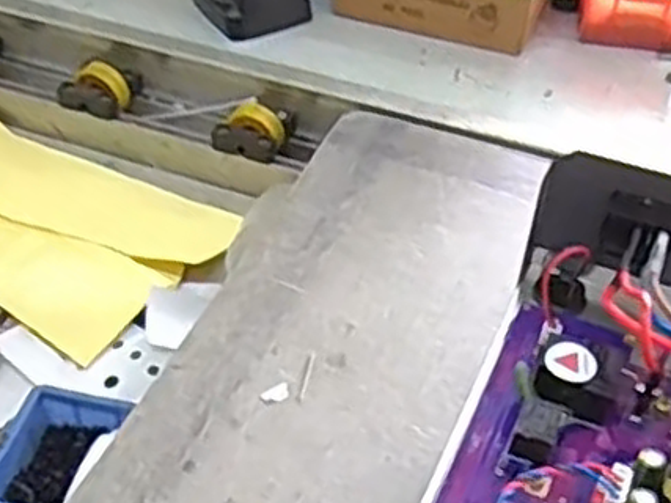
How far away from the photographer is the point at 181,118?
0.85 metres

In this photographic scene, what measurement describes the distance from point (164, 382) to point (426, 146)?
11.51 inches

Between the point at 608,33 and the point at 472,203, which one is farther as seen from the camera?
the point at 608,33

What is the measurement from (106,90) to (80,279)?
0.20 meters

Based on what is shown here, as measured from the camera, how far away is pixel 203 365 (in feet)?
1.96

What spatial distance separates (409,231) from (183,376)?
0.20m

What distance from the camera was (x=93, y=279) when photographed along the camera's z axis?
2.378ft

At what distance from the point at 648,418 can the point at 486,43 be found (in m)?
0.51

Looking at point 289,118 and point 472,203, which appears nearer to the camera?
point 472,203

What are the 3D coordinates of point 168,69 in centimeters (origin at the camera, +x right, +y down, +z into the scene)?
(-14.3, -15.4, 87.7)

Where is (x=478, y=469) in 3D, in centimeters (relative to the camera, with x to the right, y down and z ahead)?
(5.7, 8.7, 39.1)

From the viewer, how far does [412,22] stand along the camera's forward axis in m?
0.87

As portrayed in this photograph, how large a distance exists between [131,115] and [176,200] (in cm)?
9.6

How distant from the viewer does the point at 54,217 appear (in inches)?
32.47

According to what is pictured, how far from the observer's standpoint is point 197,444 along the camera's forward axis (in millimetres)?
555

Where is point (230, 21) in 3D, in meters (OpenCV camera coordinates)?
(-0.088, -0.190, 0.858)

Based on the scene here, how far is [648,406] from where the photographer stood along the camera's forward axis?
1.327 ft

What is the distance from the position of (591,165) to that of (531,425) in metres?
0.13

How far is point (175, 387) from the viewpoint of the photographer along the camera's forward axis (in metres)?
0.58

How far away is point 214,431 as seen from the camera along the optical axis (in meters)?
0.56
